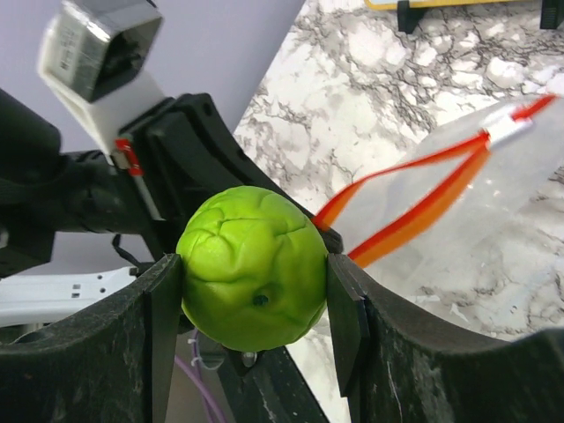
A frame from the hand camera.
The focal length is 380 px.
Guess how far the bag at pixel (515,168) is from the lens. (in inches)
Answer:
12.4
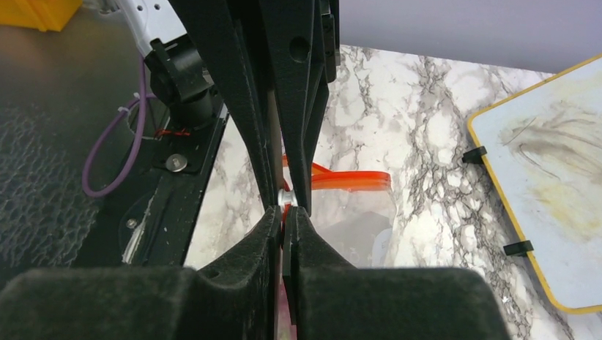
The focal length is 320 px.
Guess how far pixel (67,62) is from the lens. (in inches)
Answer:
21.5
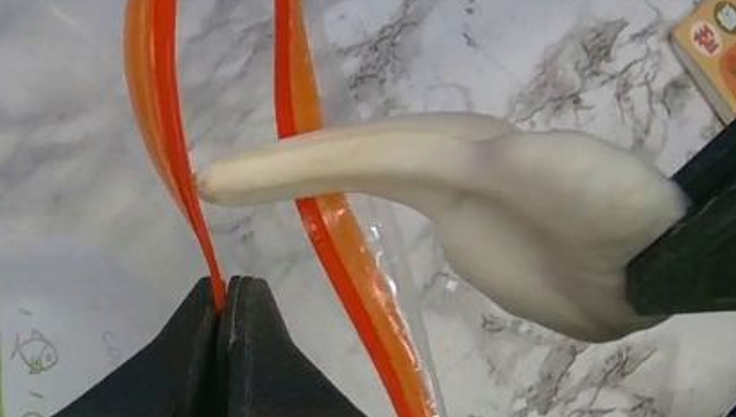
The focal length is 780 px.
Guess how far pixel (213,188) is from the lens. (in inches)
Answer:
6.3
